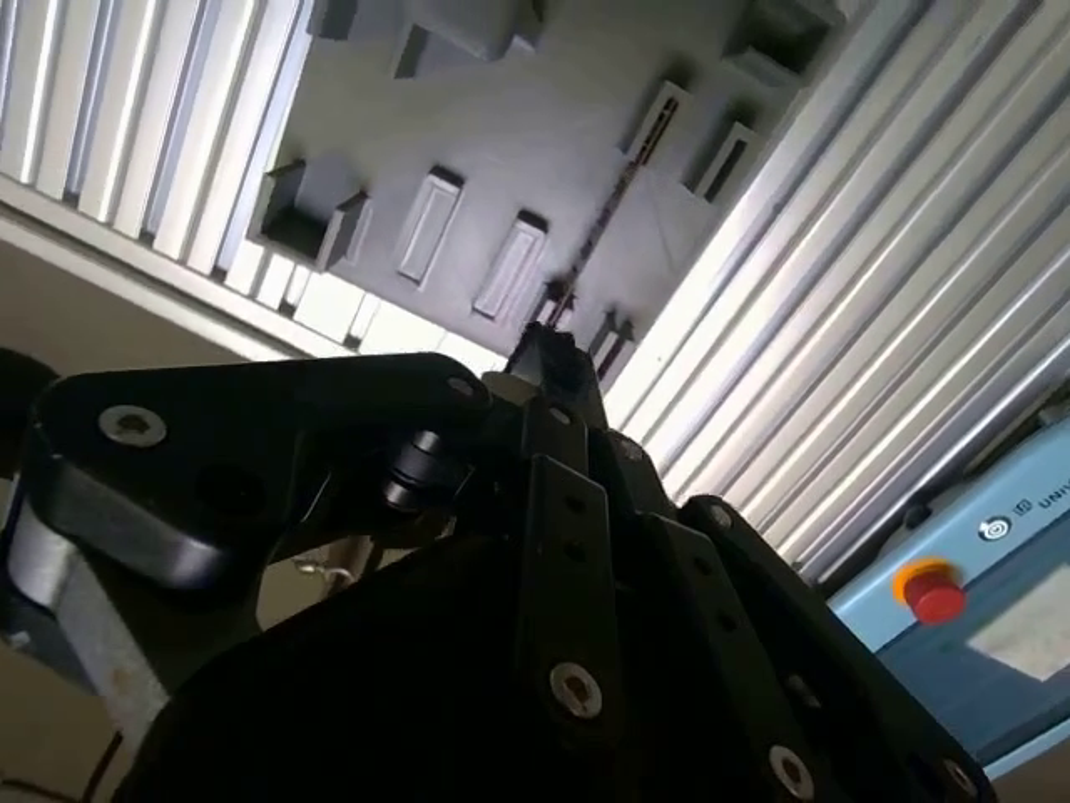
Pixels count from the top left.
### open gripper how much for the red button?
27 millimeters

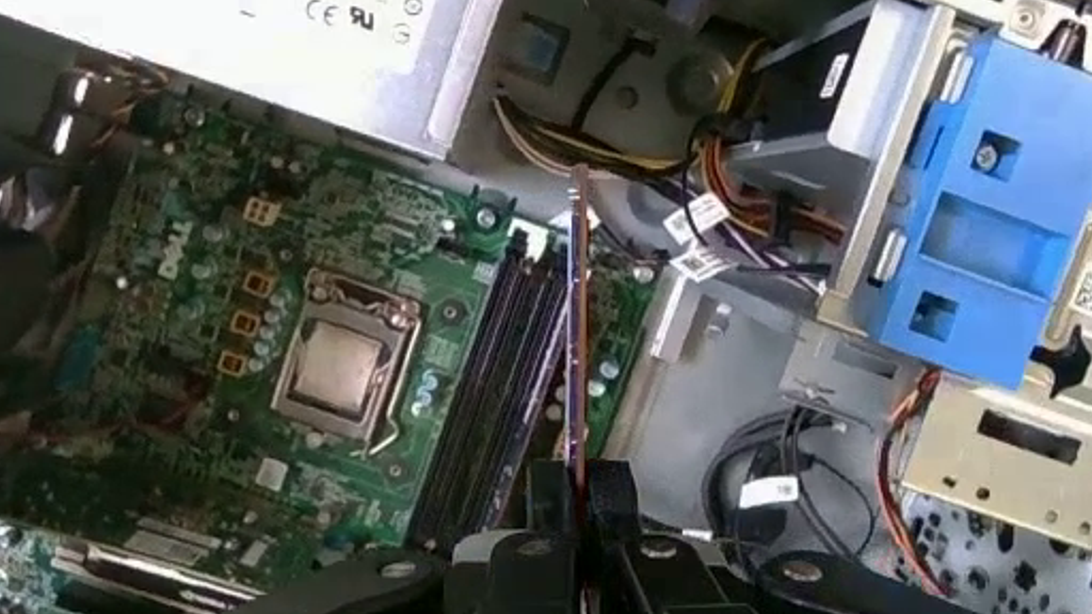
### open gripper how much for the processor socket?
50 millimeters

